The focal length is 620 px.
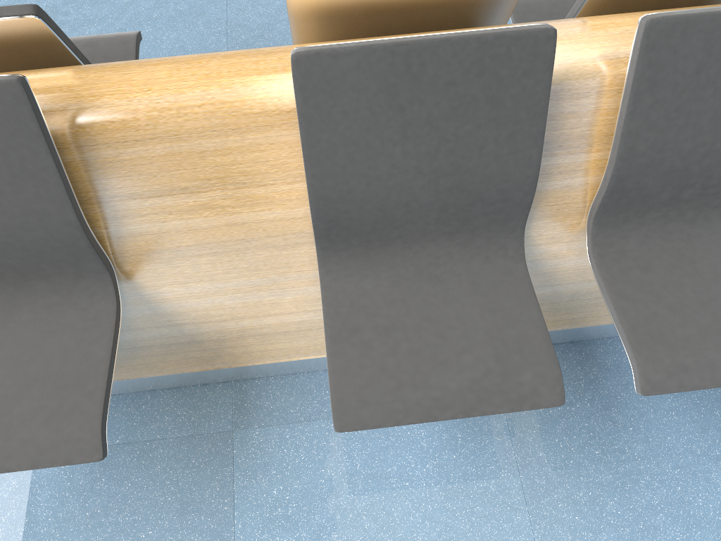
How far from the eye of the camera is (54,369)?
1.36 meters

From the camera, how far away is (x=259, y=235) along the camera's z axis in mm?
1443

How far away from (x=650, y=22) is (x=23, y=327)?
1.45m

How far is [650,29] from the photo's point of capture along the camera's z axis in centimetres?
115

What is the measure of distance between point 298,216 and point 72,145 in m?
0.49

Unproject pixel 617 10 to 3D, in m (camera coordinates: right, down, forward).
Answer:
(0.59, -0.59, 1.43)

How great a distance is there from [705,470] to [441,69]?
1.24 metres

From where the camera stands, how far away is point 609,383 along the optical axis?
1.73 m

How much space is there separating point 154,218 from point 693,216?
1254 millimetres

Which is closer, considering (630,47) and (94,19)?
(630,47)

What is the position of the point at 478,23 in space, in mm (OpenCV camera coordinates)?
(267, -559, 1414)

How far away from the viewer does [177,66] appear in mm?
1255

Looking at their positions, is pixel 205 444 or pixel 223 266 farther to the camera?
pixel 205 444

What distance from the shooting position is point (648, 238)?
150cm

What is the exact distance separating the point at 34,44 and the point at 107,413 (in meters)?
0.78

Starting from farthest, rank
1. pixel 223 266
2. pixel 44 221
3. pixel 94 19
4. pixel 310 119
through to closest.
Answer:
pixel 94 19 → pixel 223 266 → pixel 44 221 → pixel 310 119

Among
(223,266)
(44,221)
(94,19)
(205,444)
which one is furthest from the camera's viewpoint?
(94,19)

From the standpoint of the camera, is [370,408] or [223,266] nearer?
[370,408]

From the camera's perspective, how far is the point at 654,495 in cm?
158

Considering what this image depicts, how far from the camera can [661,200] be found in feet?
4.70

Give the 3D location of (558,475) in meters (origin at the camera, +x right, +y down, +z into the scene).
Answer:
(0.51, 0.53, 1.61)

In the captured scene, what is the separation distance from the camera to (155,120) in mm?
1240

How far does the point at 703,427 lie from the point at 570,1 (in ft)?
4.22
